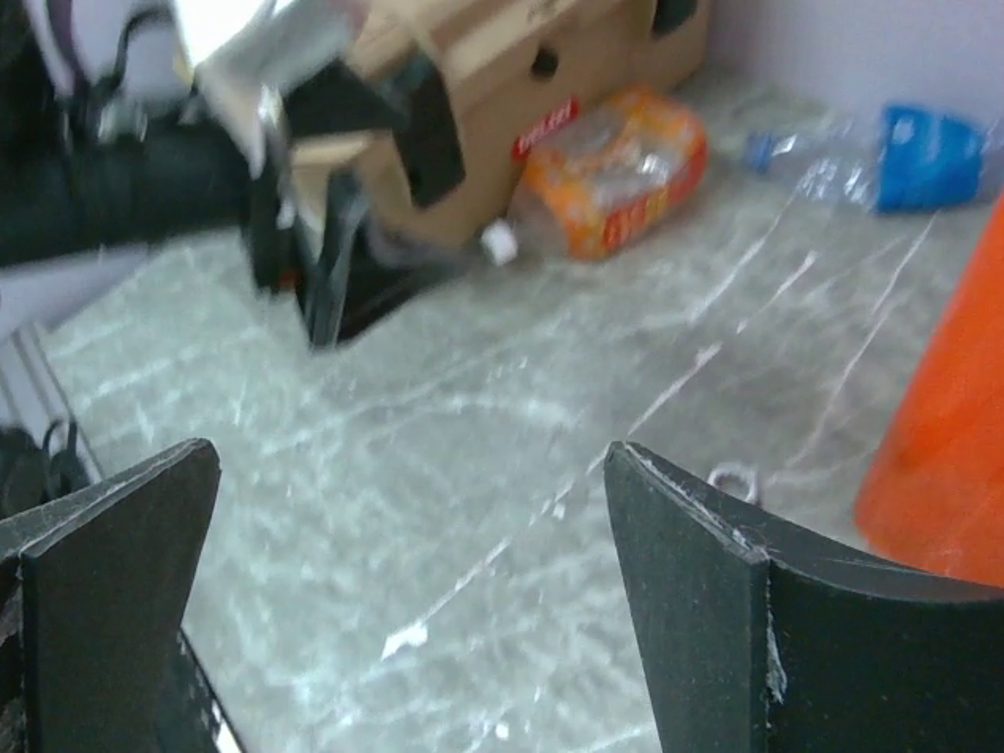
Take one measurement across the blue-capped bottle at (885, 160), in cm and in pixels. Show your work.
Real size ~ 8.3 cm
Edge pixels: (885, 109), (885, 211)
Apparent size = 211 - 109 = 102 px
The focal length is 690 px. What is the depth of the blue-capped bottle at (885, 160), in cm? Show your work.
Depth = focal length * real size / apparent size = 690 * 8.3 / 102 = 56.1 cm
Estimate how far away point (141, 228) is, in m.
0.25
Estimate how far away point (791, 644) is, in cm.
7.3
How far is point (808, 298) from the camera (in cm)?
51.7
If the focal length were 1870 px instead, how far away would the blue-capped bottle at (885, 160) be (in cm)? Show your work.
Depth = focal length * real size / apparent size = 1870 * 8.3 / 102 = 152.2 cm
